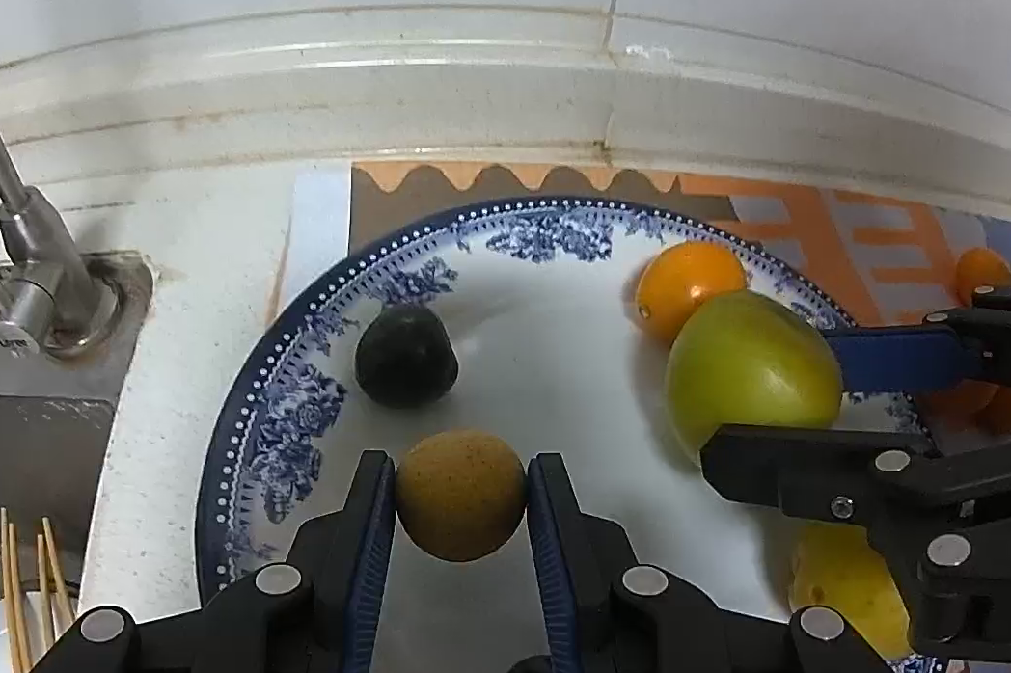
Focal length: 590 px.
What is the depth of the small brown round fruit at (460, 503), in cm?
11.7
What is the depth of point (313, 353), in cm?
16.2
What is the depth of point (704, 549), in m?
0.137
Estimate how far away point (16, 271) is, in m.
0.159
